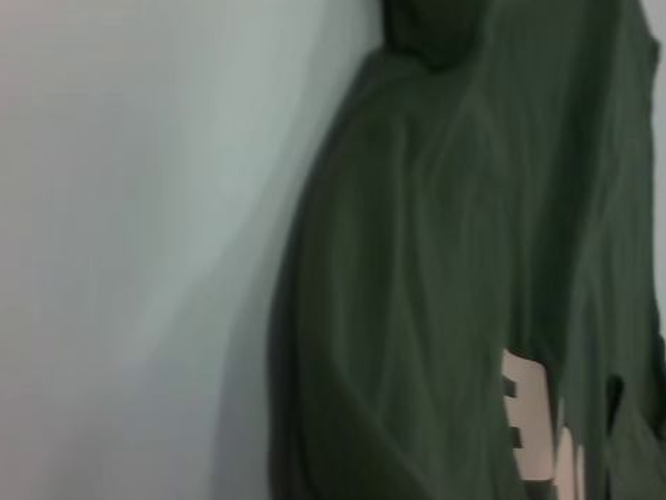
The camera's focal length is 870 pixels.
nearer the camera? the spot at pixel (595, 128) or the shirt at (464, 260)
the shirt at (464, 260)
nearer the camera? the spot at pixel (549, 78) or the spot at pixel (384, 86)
the spot at pixel (384, 86)
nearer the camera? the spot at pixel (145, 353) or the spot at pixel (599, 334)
the spot at pixel (145, 353)
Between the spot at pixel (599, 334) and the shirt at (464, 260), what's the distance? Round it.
19 cm
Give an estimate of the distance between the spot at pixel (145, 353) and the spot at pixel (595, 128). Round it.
38 cm
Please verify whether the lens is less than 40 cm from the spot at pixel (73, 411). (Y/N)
Y
